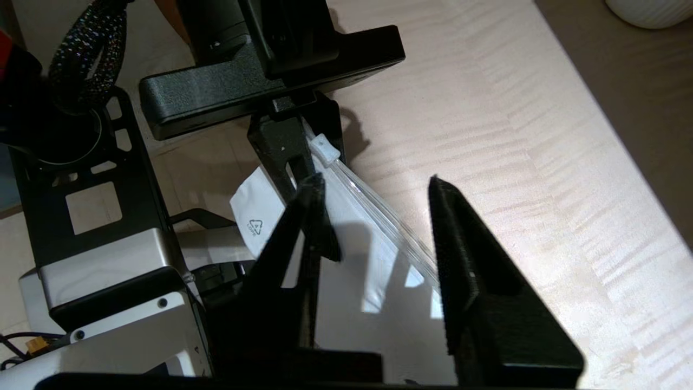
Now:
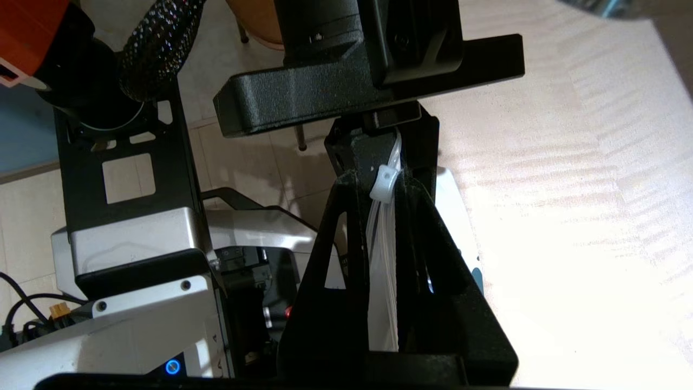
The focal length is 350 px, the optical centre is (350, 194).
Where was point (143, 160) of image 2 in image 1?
[107, 189]
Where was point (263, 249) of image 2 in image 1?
[240, 264]
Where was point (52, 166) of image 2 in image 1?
[12, 210]
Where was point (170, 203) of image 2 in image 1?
[138, 226]
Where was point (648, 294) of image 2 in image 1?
[563, 243]
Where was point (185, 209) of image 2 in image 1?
[154, 230]
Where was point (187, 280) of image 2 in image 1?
[163, 298]
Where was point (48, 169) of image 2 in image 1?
[8, 214]
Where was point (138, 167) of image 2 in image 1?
[102, 195]
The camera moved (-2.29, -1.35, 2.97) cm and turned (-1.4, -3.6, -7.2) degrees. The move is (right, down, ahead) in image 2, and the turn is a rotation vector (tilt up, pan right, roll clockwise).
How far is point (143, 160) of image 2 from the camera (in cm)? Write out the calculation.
Same point in image 1: (107, 189)
Lens distortion: small
Without the rotation = (107, 189) rotated by (1.4, 3.6, 7.2) degrees = (141, 153)
Disparity in y = 153 - 160 = -7 px, too small to triangulate
Estimated depth: about 46.6 cm
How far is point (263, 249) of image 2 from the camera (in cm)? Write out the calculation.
Same point in image 1: (240, 264)
Lens distortion: small
Without the rotation = (240, 264) rotated by (1.4, 3.6, 7.2) degrees = (257, 241)
Disparity in y = 241 - 249 = -8 px, too small to triangulate
Estimated depth: about 80.7 cm
